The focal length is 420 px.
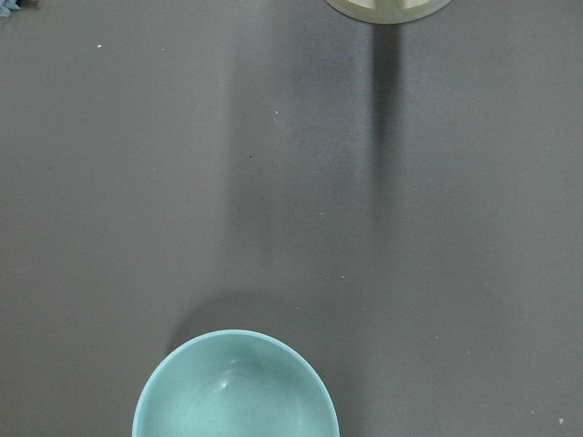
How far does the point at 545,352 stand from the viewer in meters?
0.308

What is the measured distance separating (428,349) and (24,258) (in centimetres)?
34.5

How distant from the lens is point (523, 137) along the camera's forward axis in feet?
1.101

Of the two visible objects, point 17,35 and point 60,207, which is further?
point 17,35

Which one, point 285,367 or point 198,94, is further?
point 198,94

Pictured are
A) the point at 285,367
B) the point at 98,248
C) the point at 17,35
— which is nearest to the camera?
the point at 285,367

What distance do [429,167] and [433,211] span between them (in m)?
0.036

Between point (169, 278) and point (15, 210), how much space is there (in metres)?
0.158

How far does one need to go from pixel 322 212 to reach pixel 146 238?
5.93 inches

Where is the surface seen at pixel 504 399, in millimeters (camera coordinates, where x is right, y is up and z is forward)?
(154, -133, 306)

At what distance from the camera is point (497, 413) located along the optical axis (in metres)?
0.305

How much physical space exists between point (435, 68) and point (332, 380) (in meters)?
0.267

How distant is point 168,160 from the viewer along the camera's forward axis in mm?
366

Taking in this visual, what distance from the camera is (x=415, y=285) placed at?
1.070ft

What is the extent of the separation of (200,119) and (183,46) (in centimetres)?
7.3

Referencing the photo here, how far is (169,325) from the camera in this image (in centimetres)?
34.2

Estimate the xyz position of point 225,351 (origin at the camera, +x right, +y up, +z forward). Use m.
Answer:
(-0.049, -0.098, 0.306)

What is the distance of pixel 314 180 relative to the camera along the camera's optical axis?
349mm

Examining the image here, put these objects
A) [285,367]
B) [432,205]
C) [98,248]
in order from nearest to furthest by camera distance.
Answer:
[285,367] < [432,205] < [98,248]

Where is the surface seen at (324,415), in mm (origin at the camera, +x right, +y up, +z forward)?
(21, -132, 279)

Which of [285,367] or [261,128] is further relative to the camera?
[261,128]

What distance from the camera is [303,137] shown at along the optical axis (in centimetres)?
35.6

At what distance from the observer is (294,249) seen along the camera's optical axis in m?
0.341
